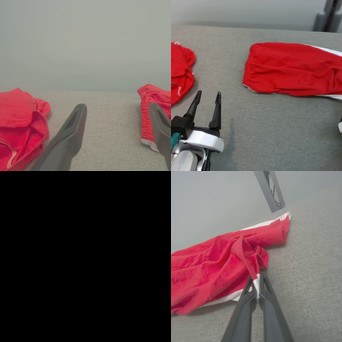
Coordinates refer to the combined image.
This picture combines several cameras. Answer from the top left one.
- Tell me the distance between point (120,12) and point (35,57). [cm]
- Approx. 37.5 centimeters.
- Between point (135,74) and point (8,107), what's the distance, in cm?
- Approx. 51.3 centimeters.
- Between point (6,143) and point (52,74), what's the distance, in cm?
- Approx. 48.3 centimeters.
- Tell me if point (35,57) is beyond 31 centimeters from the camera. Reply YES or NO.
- YES.
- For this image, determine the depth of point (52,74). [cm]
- Approx. 69.6 centimeters.
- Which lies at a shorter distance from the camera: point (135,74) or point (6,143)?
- Point (6,143).
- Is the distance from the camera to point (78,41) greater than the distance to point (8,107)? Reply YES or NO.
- YES.
